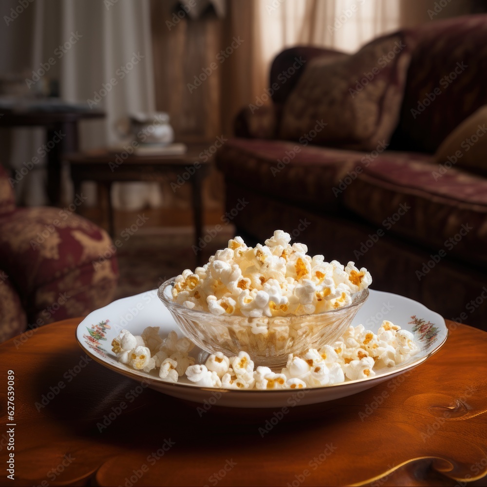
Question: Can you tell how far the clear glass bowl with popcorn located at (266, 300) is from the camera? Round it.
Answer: 23 inches

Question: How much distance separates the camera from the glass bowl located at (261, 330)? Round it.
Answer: 24 inches

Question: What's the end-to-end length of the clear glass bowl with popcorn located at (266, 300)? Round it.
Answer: 6 inches

